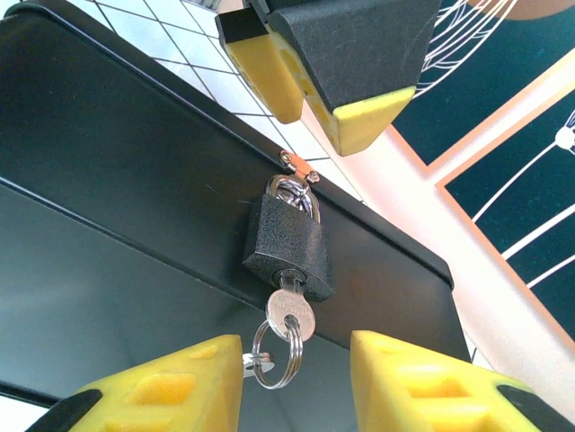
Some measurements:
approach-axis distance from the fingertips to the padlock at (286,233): 3.8 cm
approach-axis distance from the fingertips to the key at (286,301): 2.0 cm
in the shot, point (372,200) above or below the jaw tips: above
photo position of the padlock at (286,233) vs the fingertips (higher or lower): higher
